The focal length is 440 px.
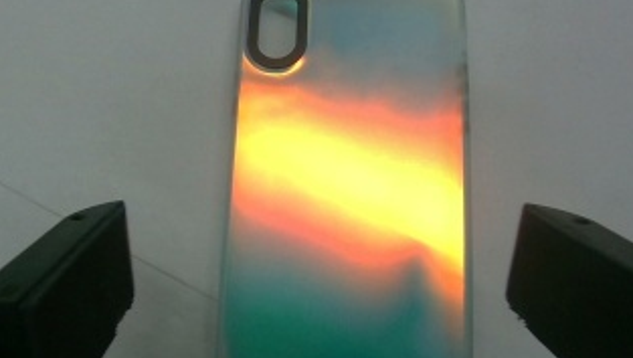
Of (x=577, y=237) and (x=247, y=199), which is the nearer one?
(x=577, y=237)

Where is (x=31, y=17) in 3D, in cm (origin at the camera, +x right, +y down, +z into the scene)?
(-10.5, -6.0, 15.6)

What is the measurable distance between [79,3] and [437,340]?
17.0cm

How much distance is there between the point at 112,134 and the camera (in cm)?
14.7

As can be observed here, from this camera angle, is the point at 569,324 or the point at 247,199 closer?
the point at 569,324

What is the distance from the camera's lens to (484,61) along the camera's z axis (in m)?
0.16

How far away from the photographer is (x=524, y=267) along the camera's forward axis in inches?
3.45

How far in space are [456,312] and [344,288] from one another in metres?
0.03

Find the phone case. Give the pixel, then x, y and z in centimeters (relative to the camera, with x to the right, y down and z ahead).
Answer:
[350,203], at (1.1, 0.8, 14.1)

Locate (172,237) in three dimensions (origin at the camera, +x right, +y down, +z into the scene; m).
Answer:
(-0.047, 0.019, 0.141)

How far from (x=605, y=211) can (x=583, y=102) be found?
0.04 meters

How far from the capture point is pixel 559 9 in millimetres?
163

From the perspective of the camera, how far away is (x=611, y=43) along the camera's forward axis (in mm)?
160

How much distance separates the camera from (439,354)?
132 millimetres

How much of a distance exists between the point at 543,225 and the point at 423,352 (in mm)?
67

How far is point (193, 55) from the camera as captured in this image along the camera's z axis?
155 mm

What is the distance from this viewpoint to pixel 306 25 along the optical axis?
0.15 m
